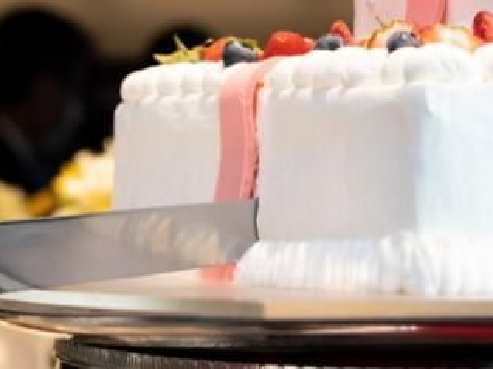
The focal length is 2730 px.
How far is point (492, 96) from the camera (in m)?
1.283
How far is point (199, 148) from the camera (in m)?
1.452
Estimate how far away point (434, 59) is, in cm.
129.6
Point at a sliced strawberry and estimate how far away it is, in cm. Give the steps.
Position in the image: (450, 36)
Edge pixels: (420, 31), (481, 42)
Span in pixels = √((481 − 420)² + (42 − 31)²) = 62 px
Physical span ≈ 3.0 cm
Distance from the camera = focal length × physical span / span in pixels = 2730 × 3.0 / 62 = 132.1 cm
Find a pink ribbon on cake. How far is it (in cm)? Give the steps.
Position in the image: (237, 140)
Edge pixels: (220, 279), (248, 64)
Span in pixels = √((248 − 220)² + (279 − 64)²) = 217 px
Physical span ≈ 11.2 cm
Distance from the camera = focal length × physical span / span in pixels = 2730 × 11.2 / 217 = 140.9 cm
